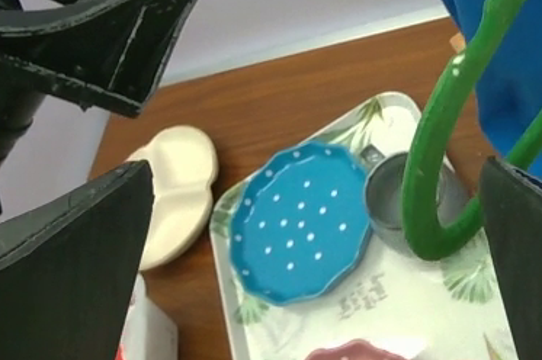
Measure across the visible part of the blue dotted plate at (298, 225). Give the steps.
True size ~ 18.6 cm
Edges: (300, 145), (300, 301)
Apparent size = 301 - 145 = 156 px
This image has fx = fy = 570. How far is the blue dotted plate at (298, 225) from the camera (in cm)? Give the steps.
Distance from the camera = focal length * true size / apparent size = 570 * 18.6 / 156 = 68.0 cm
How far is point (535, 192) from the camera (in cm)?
11.5
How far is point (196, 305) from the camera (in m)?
0.70
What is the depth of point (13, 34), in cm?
25.0
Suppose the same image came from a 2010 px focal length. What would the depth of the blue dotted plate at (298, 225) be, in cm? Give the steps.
Distance from the camera = focal length * true size / apparent size = 2010 * 18.6 / 156 = 239.7 cm
